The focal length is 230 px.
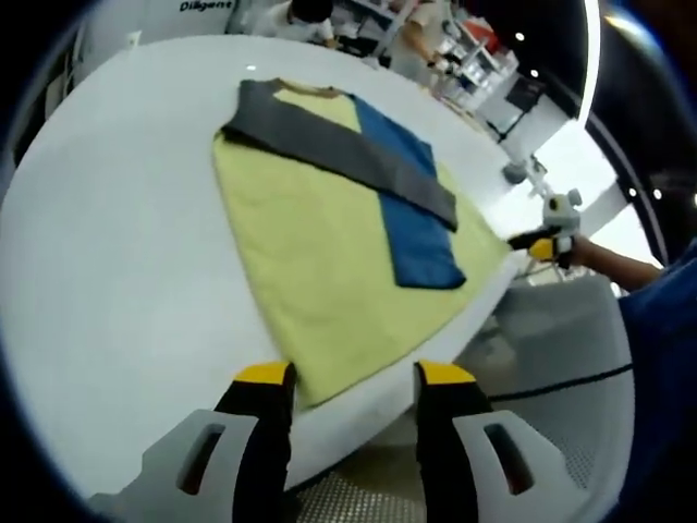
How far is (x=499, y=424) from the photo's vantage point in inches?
2.03
